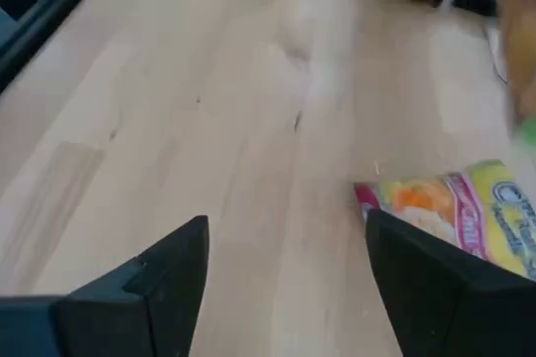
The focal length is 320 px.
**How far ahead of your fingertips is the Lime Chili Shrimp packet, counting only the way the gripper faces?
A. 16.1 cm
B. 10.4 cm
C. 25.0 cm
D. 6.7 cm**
B

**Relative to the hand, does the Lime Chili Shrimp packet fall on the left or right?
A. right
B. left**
A

